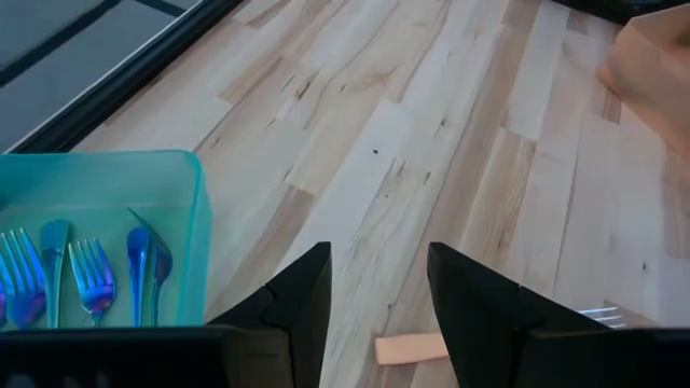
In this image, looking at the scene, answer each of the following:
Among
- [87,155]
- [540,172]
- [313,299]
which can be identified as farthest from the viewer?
[540,172]

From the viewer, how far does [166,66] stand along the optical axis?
15.19 inches

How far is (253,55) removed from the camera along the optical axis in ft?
1.338

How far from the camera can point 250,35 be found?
0.425m

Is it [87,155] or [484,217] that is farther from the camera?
[484,217]

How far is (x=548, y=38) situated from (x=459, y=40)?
0.434 ft

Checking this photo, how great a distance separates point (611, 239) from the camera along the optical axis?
332 millimetres

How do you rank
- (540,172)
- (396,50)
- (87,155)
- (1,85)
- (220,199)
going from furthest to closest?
(1,85), (396,50), (540,172), (220,199), (87,155)

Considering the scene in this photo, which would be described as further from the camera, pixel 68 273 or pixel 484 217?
pixel 484 217

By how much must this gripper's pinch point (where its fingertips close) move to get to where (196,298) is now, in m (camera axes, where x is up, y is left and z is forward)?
(-0.054, 0.120, 0.142)

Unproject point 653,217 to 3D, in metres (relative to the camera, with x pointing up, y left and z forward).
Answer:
(-0.020, -0.308, 0.349)

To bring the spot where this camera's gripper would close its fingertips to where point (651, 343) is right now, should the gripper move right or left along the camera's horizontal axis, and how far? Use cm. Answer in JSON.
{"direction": "right", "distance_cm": 2.1}

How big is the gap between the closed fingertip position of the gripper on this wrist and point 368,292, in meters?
0.186

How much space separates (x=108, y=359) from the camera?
0.036 m

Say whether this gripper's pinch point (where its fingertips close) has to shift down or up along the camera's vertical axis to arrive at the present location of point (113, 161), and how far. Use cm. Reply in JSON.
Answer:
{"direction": "up", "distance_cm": 4.6}

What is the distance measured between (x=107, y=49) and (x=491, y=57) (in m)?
1.763

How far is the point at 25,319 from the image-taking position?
0.251m

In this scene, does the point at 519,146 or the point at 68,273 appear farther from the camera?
the point at 519,146

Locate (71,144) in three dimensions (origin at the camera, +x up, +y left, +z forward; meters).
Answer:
(0.049, 0.260, 0.325)

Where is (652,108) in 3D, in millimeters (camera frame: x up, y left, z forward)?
(104, -356, 403)

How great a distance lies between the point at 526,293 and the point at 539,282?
27.3cm

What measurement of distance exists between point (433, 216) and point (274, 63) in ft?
0.830

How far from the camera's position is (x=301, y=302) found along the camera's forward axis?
6.7 cm

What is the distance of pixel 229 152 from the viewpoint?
34.0cm

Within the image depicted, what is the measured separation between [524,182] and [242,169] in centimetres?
28.2

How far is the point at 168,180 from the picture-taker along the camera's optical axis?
283 millimetres
